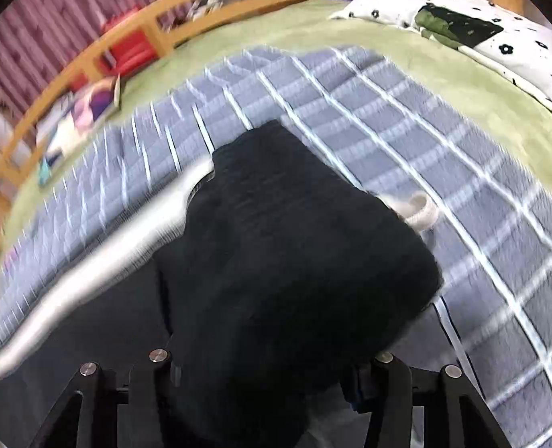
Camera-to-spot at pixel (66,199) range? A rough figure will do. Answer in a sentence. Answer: Along the camera's viewing axis, the spot at pixel (66,199) is 34 cm out.
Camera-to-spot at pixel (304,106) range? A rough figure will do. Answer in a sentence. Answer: Along the camera's viewing axis, the spot at pixel (304,106) is 22 cm out.
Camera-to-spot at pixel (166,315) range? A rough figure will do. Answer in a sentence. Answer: Along the camera's viewing axis, the spot at pixel (166,315) is 15 cm out.
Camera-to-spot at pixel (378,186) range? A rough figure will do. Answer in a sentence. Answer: Along the camera's viewing axis, the spot at pixel (378,186) is 15 cm out.
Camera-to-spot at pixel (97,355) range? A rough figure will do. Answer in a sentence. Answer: Along the camera's viewing axis, the spot at pixel (97,355) is 14 cm out.
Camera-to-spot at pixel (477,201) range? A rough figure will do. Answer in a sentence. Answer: Along the camera's viewing axis, the spot at pixel (477,201) is 12 cm out.
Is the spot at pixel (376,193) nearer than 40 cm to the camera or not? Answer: Yes.
